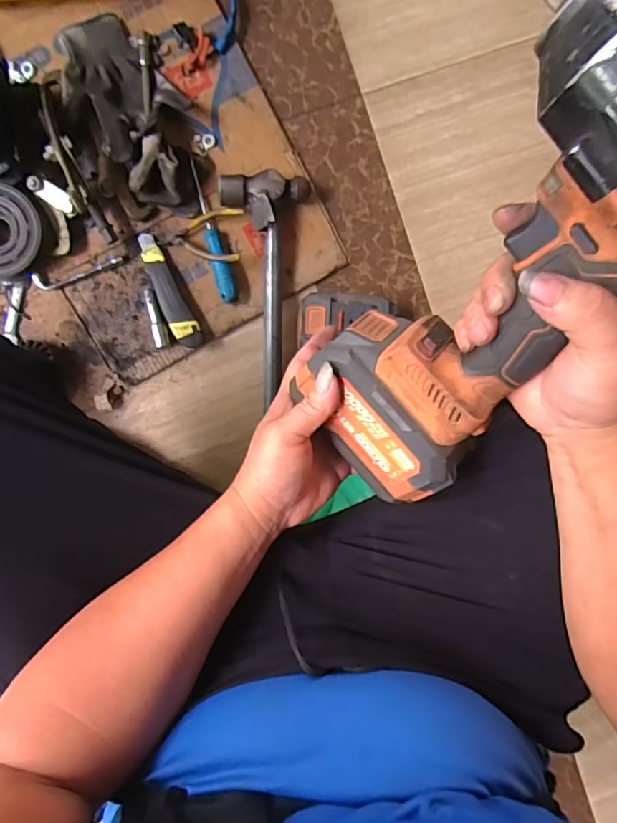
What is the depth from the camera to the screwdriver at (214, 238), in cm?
66.1
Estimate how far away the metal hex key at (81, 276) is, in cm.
65.2
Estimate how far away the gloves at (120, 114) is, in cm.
62.3
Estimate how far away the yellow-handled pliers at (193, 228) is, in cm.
64.9
